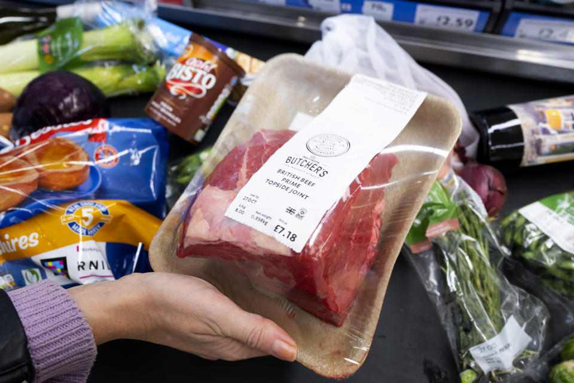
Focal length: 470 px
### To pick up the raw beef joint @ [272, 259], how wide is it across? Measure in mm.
146 mm

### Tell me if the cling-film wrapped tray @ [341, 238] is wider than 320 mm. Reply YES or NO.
NO.

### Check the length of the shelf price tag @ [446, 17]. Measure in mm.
I make the shelf price tag @ [446, 17] about 82 mm.

